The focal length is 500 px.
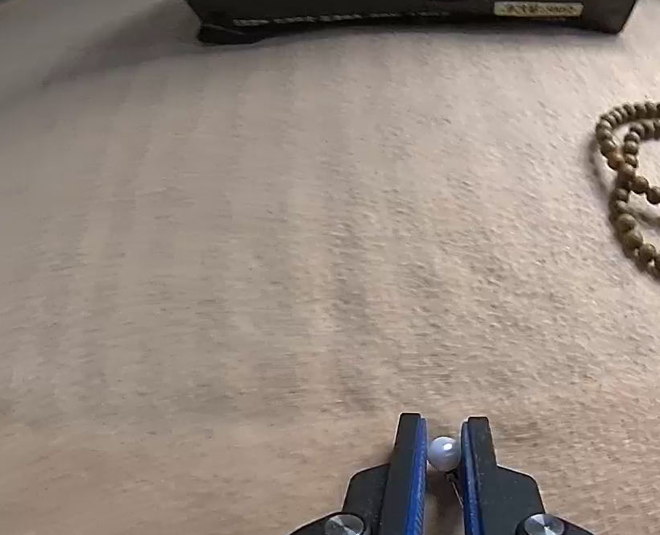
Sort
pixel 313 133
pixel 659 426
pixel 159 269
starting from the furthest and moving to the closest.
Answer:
pixel 313 133 → pixel 159 269 → pixel 659 426

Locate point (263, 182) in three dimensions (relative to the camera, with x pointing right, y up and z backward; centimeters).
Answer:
(-2.5, 3.1, -17.8)

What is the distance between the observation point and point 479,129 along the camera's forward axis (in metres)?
0.179

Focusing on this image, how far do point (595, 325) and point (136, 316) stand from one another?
145mm

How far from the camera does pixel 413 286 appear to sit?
0.147m

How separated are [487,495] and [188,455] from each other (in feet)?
0.279

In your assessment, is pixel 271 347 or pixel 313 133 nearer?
pixel 271 347

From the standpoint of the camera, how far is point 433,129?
0.182 meters

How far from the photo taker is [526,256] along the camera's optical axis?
14.7 cm

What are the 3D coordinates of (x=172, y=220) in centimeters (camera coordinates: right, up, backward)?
(-5.8, 1.7, -17.5)

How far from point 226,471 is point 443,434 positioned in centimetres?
6.0

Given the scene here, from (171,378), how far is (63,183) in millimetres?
115

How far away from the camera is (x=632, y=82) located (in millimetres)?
190

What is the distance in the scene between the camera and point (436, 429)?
124mm

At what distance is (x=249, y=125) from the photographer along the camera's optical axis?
0.196 m

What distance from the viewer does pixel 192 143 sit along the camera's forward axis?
0.196 m

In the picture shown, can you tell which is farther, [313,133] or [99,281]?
[313,133]

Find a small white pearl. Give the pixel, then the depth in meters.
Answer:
(444, 454), 0.114 meters
